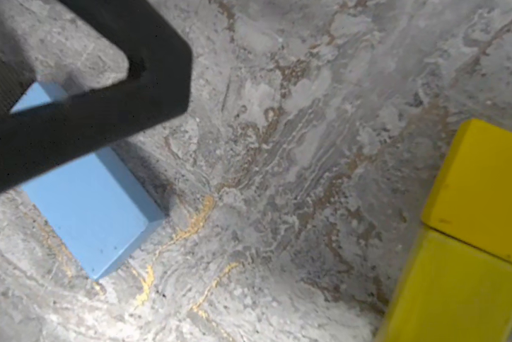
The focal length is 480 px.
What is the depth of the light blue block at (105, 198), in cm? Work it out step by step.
Real size ≈ 3.1 cm
Opposite edges: (58, 235), (134, 177)
Size in pixels = sqrt((134 - 58)^2 + (235 - 177)^2) = 96 px
Distance from the camera = focal length * real size / size in pixels = 480 * 3.1 / 96 = 15.5 cm
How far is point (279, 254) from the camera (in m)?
0.159
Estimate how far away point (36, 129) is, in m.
0.075
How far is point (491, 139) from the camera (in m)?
0.129
